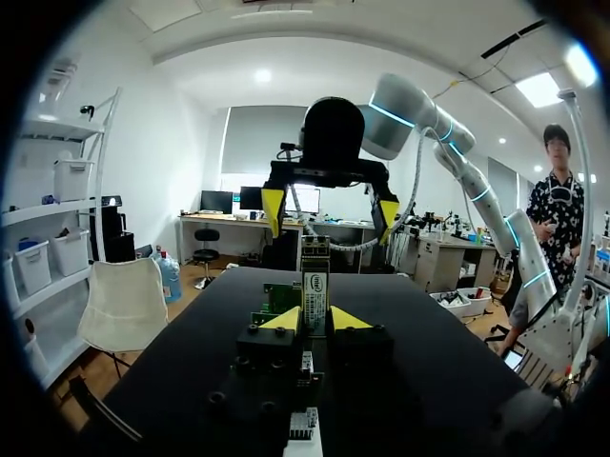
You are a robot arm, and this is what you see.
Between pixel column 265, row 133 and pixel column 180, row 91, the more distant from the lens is pixel column 265, row 133.
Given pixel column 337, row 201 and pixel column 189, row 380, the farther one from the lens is pixel column 337, row 201.
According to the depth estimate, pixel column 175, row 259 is 2.32 meters from the camera.
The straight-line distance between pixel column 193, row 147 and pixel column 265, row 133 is 1.17 meters.
